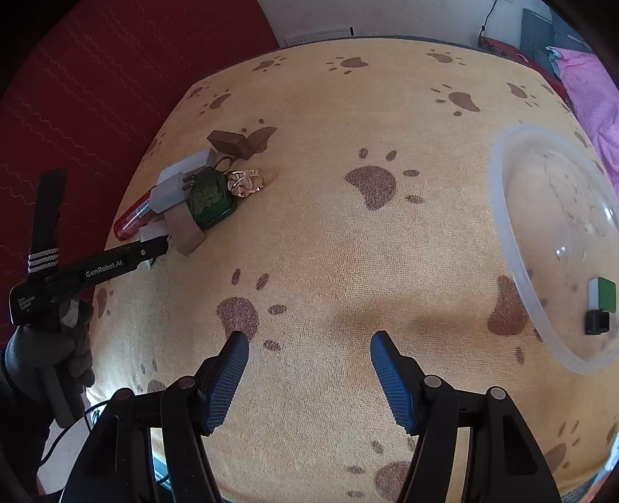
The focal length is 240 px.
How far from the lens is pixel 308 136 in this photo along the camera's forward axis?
8.42 inches

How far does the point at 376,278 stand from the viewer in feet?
0.529

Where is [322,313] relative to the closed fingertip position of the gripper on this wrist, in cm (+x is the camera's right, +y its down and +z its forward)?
(0.7, -0.8, 3.6)

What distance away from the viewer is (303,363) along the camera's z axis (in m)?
0.159

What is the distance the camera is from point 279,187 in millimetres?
204

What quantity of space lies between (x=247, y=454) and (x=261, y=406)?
0.162 ft

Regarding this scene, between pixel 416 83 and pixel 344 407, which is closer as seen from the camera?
pixel 344 407

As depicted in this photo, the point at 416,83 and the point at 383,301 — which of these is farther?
the point at 416,83

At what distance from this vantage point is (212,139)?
221 mm

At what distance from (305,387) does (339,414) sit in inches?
1.22

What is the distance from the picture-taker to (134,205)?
9.09 inches

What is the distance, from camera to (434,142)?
17.6cm

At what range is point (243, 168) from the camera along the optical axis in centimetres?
22.4

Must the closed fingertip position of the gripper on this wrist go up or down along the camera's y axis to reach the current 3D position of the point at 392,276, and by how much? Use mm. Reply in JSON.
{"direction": "up", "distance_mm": 34}

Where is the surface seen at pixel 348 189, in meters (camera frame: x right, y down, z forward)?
(0.030, -0.068, 0.185)

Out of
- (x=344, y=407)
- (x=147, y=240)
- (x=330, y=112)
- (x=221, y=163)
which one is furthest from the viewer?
(x=221, y=163)

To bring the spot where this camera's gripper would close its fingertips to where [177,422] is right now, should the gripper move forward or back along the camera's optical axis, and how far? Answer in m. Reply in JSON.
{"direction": "back", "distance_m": 0.076}

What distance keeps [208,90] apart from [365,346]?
500mm

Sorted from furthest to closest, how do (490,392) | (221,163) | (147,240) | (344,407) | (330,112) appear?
(221,163) > (330,112) > (147,240) > (344,407) > (490,392)

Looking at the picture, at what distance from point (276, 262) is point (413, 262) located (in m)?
0.103

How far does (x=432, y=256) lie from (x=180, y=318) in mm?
220

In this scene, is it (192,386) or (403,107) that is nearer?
(192,386)

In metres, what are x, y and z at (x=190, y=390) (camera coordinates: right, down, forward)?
(-0.042, 0.041, 0.069)

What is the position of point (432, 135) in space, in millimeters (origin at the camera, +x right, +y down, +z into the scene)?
(116, -130, 178)

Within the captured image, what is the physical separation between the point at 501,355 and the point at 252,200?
242mm

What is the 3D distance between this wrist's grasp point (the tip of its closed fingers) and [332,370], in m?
0.040

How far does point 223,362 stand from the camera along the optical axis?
0.089 m
